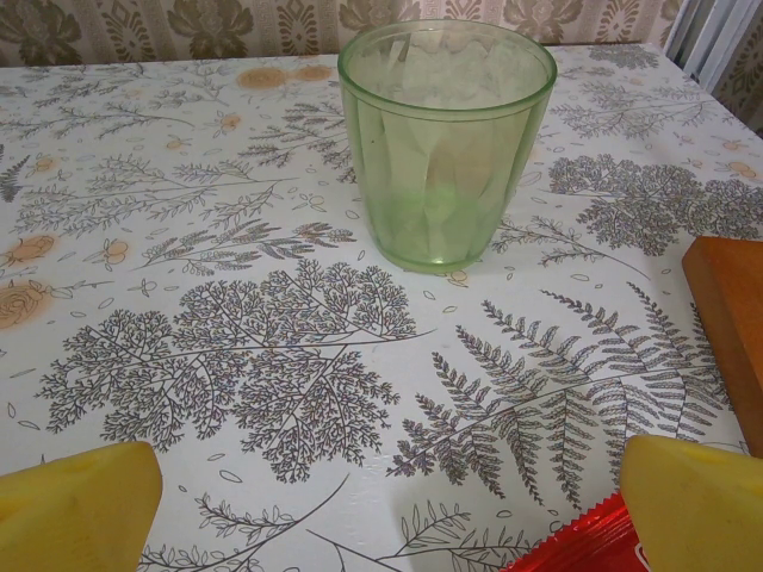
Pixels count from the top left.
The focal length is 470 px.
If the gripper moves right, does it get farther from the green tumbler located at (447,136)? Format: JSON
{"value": false}
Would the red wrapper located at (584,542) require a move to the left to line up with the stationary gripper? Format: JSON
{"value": true}
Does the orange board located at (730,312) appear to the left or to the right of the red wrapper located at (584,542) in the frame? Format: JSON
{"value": "right"}
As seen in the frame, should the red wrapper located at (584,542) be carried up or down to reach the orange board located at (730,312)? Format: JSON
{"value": "up"}
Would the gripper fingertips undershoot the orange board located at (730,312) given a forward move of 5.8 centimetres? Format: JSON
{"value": true}
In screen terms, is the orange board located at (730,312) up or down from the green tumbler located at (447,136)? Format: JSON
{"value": "down"}
